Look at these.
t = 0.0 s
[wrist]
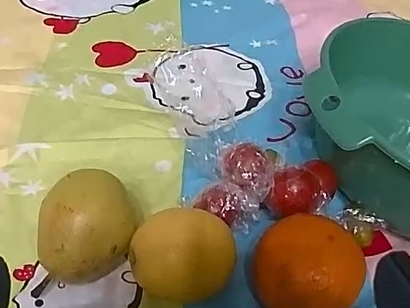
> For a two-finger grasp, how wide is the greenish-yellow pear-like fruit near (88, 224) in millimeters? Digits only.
54
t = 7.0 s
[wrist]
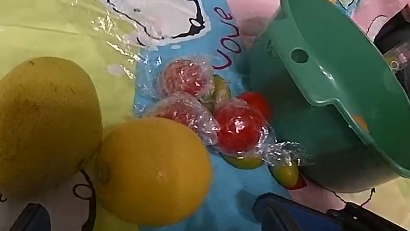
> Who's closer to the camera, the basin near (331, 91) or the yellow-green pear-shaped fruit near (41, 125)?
yellow-green pear-shaped fruit
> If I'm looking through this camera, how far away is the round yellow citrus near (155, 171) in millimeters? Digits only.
130
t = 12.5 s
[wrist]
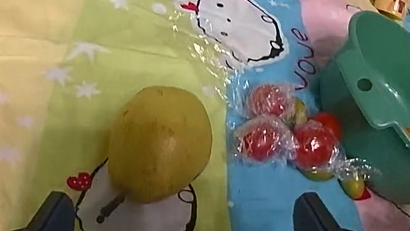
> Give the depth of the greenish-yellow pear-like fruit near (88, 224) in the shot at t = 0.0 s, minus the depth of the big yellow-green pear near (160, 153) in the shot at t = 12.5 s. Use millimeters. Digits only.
55
